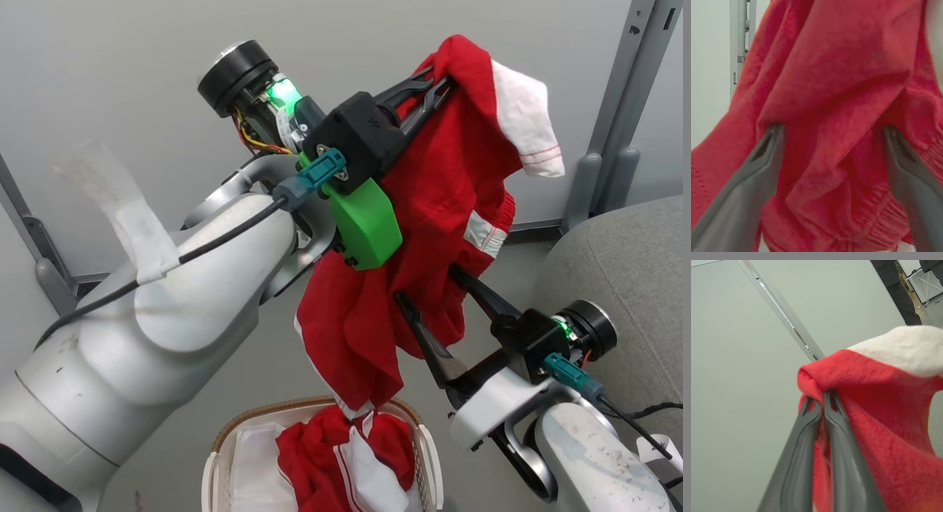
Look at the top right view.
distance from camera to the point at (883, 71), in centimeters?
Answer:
Its depth is about 8.7 centimeters.
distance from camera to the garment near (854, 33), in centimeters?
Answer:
Its depth is about 8.1 centimeters.
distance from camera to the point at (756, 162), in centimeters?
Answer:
Its depth is about 8.7 centimeters.
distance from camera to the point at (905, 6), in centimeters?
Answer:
Its depth is about 7.8 centimeters.
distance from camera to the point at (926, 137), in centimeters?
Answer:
Its depth is about 9.3 centimeters.
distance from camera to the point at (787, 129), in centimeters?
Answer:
Its depth is about 10.9 centimeters.
